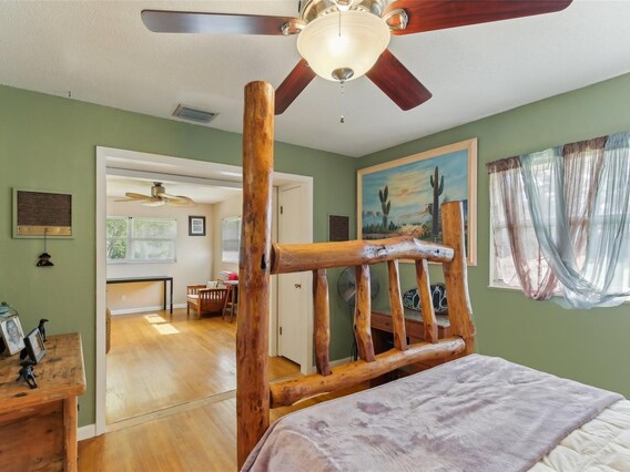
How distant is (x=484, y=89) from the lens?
2.22 m

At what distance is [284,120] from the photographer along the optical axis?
8.97ft

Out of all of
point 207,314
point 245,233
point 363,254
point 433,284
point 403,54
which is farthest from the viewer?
point 207,314

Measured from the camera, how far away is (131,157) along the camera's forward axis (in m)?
2.45

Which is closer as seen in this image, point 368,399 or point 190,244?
point 368,399

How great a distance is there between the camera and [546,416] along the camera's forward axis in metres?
1.06

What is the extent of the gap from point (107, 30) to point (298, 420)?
1.94 m

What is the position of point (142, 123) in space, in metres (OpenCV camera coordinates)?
(-1.37, -0.89, 2.50)

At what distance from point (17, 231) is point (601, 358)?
3.81 meters

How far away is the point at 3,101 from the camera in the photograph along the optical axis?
2.01 m

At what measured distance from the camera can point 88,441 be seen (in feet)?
7.14

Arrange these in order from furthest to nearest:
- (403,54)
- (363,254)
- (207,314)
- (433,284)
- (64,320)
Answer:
1. (207,314)
2. (433,284)
3. (64,320)
4. (403,54)
5. (363,254)

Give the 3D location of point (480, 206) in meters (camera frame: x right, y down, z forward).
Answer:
(1.35, -0.24, 2.72)

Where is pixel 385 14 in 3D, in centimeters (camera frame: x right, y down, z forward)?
(24, -75, 112)

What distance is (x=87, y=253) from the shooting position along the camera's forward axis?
2.27 meters

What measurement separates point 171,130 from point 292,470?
8.49 ft

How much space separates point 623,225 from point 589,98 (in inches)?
33.6

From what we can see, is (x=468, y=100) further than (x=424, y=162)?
No

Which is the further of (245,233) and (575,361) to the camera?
(575,361)

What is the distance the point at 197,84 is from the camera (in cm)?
210

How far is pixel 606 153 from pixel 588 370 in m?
1.37

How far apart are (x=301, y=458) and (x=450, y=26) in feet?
4.76

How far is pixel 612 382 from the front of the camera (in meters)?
2.06
